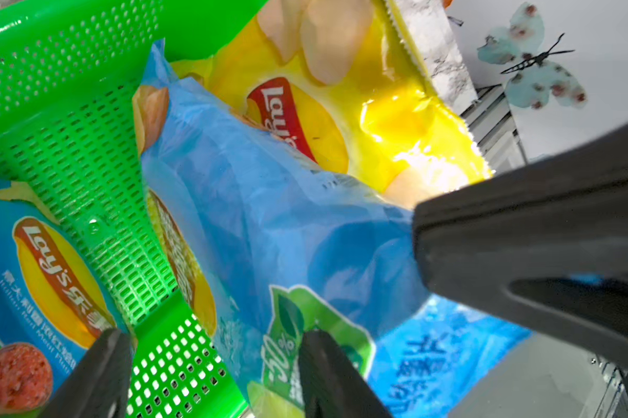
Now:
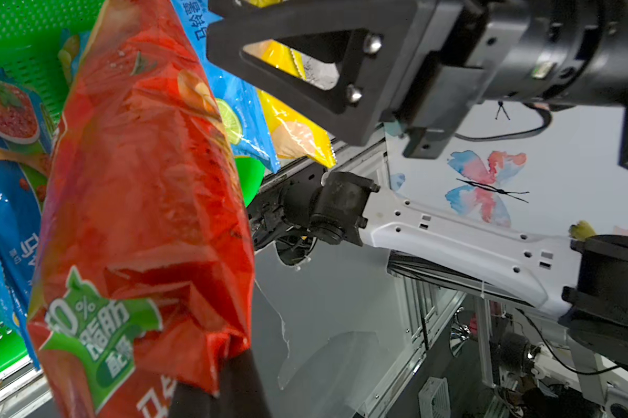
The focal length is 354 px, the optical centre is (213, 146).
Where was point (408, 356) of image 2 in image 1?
[599, 396]
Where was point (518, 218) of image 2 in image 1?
out of view
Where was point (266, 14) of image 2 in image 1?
moved
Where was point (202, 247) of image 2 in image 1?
moved
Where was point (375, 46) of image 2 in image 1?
out of view
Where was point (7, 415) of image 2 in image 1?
out of view
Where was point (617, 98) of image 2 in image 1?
moved
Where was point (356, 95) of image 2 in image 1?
moved
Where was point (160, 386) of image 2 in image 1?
moved
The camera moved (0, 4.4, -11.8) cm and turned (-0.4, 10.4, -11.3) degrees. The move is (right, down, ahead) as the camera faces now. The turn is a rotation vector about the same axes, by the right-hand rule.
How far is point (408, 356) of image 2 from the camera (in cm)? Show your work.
Same point in image 1: (599, 396)
Lens distortion: small, but non-square pixels can throw off triangulation
Depth ≈ 84.5 cm
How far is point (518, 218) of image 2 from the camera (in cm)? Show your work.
Same point in image 1: out of view, so can't triangulate
Depth ≈ 62.2 cm
